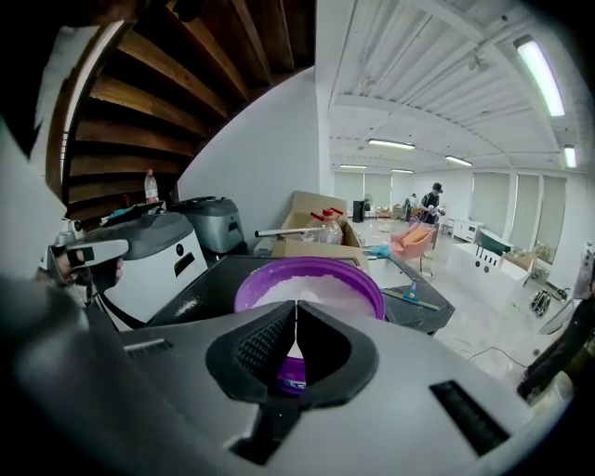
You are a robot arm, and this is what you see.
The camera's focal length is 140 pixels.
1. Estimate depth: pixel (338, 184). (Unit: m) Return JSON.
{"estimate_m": 5.357}
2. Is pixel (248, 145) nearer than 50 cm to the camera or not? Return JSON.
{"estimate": false}
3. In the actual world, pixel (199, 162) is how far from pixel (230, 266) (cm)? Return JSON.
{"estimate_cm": 143.1}
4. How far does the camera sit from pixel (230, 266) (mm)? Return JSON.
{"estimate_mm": 518}
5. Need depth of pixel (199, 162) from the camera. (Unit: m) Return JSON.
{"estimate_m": 1.263}
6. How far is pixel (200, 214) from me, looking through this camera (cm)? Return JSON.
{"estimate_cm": 89.8}
